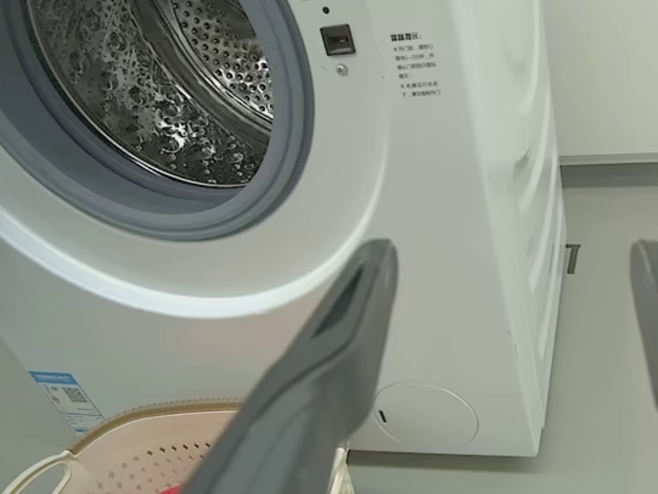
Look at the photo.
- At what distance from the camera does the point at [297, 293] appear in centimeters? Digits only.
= 57.1
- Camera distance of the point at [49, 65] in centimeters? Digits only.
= 65.9
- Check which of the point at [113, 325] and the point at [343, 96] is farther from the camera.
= point at [113, 325]
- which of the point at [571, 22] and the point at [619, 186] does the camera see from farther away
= point at [619, 186]
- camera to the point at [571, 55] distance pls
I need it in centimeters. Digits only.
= 92.6
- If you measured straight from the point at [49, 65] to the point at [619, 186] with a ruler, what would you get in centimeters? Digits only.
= 89.9
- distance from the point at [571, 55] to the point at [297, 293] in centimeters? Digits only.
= 65.6
